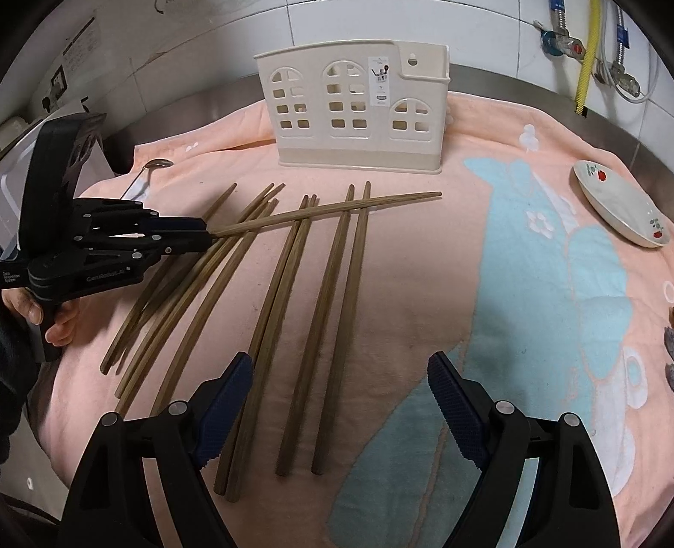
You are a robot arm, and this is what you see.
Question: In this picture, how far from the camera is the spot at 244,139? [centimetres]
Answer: 33.4 cm.

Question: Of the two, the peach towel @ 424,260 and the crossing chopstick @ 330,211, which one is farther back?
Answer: The crossing chopstick.

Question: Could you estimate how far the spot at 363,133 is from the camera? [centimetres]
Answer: 23.8 cm.

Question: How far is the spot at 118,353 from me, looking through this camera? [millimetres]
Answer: 149 mm.

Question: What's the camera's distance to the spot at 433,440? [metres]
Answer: 0.104 m.

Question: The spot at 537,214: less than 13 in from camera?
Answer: Yes.

